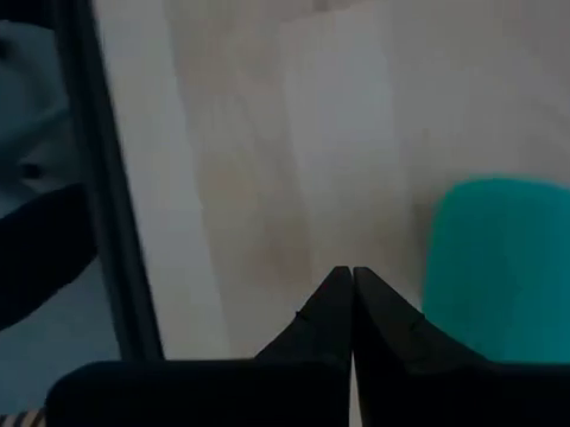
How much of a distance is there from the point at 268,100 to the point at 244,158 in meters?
0.026

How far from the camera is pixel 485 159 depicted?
14.1 centimetres

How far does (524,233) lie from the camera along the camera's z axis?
0.458 feet

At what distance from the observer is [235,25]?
6.18 inches

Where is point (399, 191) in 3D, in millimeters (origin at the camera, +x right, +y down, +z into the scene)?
(45, -9, 149)

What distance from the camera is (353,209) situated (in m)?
0.153

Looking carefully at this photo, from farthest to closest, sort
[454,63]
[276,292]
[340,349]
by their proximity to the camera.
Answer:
[276,292] → [454,63] → [340,349]

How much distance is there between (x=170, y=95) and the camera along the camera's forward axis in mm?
166

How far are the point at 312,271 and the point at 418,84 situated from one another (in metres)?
0.085

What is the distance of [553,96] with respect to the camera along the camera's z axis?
0.134 m

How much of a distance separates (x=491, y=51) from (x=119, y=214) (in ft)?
0.541

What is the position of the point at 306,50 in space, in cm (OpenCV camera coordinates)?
(0.9, -6.4, 15.2)

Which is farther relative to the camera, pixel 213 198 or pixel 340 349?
pixel 213 198

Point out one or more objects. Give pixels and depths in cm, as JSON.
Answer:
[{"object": "bandage", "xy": [517, 267], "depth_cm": 14.1}]

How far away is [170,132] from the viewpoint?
0.167 meters

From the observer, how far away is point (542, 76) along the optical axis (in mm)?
134

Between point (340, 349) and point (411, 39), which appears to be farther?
point (411, 39)

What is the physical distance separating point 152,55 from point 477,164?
139 millimetres
